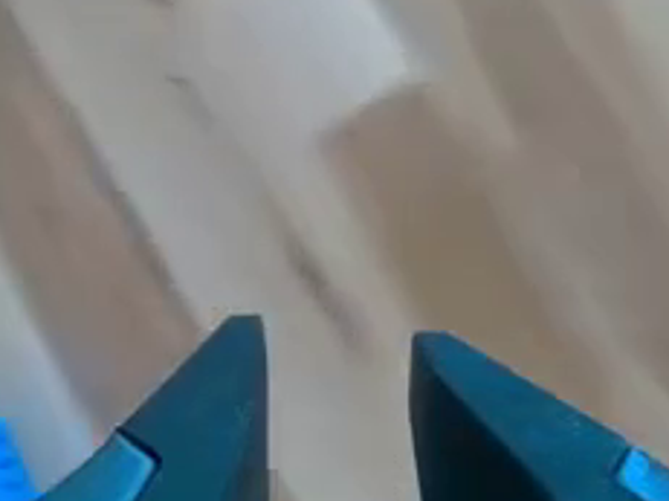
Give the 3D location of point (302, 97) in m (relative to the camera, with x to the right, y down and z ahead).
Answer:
(-0.009, -0.042, 0.258)

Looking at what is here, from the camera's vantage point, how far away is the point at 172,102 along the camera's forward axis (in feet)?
0.87

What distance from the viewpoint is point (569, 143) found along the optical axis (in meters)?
0.25

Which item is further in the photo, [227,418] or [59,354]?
[59,354]

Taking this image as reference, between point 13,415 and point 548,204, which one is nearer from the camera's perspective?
point 548,204

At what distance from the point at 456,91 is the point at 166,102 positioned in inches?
3.19

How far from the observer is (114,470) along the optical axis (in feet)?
0.23

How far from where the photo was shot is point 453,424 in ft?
0.29

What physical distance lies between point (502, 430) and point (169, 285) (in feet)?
0.65

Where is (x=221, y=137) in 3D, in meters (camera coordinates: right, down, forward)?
(-0.032, -0.032, 0.263)

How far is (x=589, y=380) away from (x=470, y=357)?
164 mm

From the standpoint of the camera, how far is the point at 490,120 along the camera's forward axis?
0.25 metres

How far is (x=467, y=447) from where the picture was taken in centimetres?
8.7

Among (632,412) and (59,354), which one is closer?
(632,412)

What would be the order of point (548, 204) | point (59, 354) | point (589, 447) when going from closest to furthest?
point (589, 447) → point (548, 204) → point (59, 354)

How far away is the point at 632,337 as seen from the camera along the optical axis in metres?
0.25

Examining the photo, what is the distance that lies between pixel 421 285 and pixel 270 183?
0.05m

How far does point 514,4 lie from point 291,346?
0.11m

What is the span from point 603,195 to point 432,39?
0.06 metres

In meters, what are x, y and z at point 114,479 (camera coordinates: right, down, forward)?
(-0.016, 0.017, 0.069)

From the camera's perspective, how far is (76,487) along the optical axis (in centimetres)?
6.7

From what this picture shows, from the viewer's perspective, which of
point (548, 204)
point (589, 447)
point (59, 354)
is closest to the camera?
point (589, 447)

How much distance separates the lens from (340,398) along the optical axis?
26.3cm
